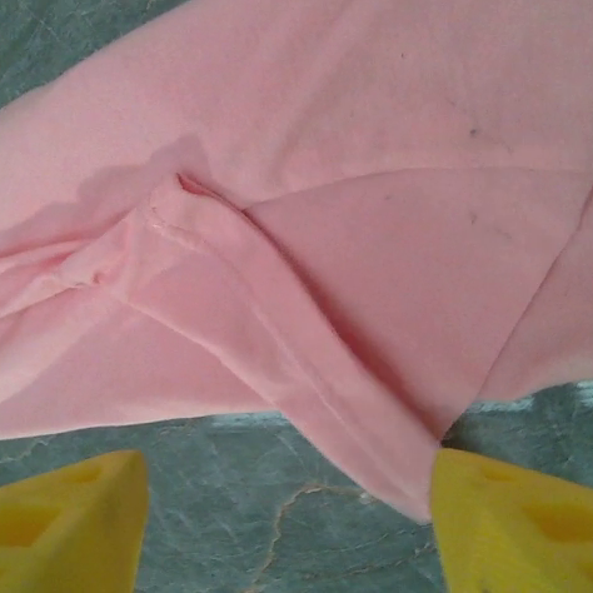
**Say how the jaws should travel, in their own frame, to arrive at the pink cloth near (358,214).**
right: 1.0 inches / up: 0.7 inches / forward: 4.3 inches

